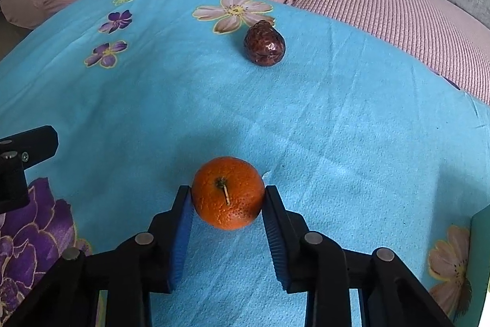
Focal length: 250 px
* **object width the orange @ 227,189 (centimetres):** 3.4
* **camera-to-orange @ 227,189 distance (centimetres):** 10.7
